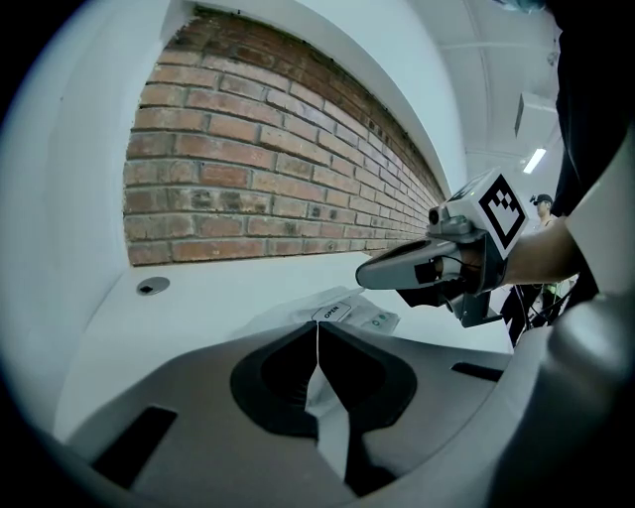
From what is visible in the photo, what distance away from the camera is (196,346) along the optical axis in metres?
0.134

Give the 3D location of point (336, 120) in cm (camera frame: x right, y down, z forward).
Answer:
(6.4, -44.9, 41.6)

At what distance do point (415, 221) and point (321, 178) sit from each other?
41.33 inches

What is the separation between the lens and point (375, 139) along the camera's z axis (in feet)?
1.812

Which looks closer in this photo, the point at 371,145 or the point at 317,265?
the point at 317,265

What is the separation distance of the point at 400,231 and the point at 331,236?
0.666m

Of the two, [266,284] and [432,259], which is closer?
[432,259]

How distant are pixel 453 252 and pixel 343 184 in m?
0.487

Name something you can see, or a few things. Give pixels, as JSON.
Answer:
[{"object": "pack", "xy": [362, 320]}]

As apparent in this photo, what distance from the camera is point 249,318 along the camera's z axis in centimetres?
20.6

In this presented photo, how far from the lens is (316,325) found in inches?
3.95

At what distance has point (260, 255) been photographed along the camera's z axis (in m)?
0.417

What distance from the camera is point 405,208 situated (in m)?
0.926

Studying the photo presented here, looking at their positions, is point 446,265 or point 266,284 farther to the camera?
point 266,284

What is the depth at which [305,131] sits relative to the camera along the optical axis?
370 mm

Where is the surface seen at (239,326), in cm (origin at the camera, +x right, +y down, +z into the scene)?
(-11.2, 10.8, 18.6)

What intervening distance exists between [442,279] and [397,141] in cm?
88.4

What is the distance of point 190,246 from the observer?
29.4 cm
